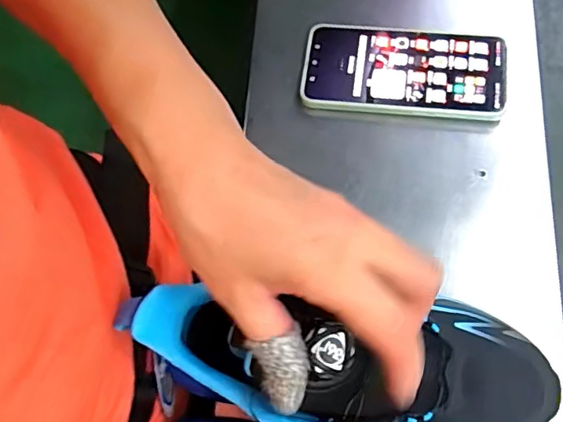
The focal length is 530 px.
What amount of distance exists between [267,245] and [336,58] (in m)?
0.267

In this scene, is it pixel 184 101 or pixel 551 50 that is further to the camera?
pixel 551 50

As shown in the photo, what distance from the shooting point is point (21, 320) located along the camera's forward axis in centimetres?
21.9

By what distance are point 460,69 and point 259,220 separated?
0.917 ft

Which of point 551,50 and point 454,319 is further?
point 551,50

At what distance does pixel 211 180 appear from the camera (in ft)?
0.688

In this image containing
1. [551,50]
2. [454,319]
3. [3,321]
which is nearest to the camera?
[3,321]

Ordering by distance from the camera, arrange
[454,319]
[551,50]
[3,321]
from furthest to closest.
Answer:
[551,50]
[454,319]
[3,321]

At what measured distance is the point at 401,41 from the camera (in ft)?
1.394

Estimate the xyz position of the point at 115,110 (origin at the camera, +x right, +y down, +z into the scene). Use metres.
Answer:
(-0.064, -0.040, 0.224)

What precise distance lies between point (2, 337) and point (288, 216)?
0.113 metres

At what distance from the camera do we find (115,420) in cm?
28.3

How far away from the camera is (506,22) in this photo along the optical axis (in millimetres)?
460

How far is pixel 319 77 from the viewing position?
42.8cm

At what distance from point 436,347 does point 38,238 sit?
7.91 inches

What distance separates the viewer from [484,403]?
0.917ft

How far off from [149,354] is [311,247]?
0.154 meters

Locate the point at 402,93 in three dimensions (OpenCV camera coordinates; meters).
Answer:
(0.096, -0.092, 0.410)

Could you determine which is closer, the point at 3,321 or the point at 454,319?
the point at 3,321

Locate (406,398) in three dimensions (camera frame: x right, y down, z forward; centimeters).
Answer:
(5.3, 8.0, 21.7)

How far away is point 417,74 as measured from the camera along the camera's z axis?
0.412 m

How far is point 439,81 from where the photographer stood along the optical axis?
408 mm

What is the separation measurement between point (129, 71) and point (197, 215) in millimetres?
63
